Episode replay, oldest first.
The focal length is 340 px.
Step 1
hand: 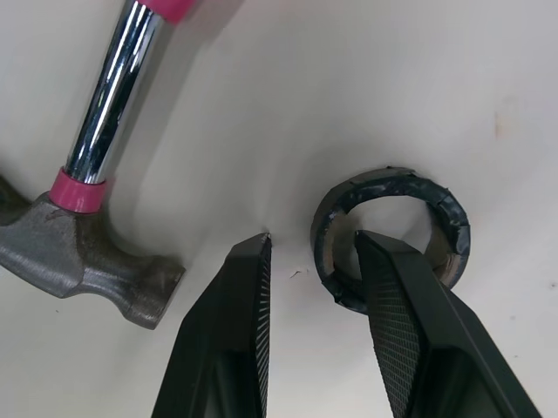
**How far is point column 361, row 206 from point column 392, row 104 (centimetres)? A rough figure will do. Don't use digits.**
Three centimetres

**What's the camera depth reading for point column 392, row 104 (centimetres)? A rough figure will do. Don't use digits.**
Nine centimetres

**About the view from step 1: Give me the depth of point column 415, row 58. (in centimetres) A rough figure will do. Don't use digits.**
Eight centimetres

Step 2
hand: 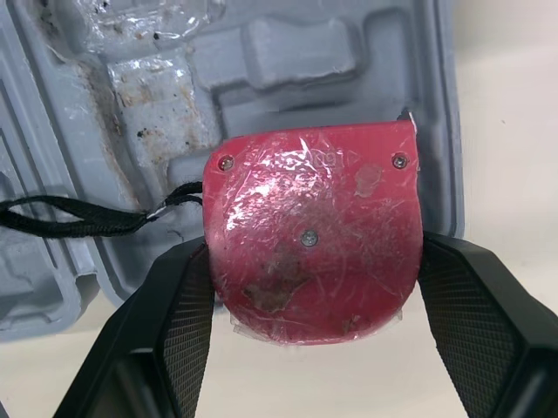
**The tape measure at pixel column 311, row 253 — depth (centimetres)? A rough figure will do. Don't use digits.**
Nine centimetres

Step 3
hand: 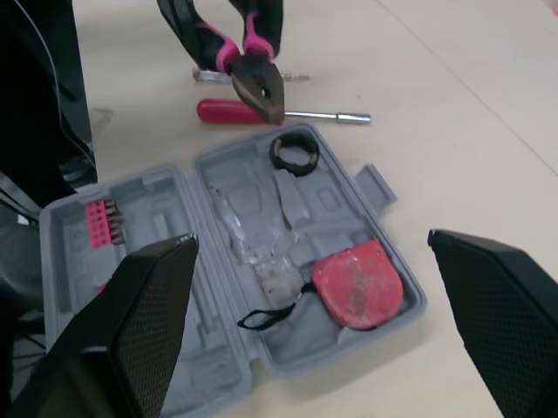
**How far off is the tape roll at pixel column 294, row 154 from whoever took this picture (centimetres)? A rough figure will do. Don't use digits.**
Thirty-two centimetres

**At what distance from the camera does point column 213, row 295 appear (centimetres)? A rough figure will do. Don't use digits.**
Twenty-four centimetres

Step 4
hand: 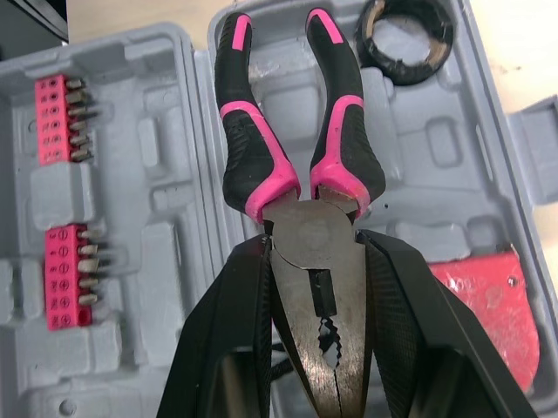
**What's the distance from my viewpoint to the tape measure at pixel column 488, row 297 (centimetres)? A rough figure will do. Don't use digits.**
Fourteen centimetres

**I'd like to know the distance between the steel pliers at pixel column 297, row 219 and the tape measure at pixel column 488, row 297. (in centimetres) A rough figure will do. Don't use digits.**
Ten centimetres

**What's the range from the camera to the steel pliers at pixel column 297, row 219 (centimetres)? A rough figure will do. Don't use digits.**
Nine centimetres

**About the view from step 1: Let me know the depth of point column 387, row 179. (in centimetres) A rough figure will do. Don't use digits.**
Nine centimetres

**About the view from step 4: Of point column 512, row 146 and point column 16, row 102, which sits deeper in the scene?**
Point column 16, row 102

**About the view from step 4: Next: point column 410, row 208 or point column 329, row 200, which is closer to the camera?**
Point column 329, row 200

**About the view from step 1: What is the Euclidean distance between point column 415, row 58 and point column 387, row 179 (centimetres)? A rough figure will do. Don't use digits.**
Three centimetres

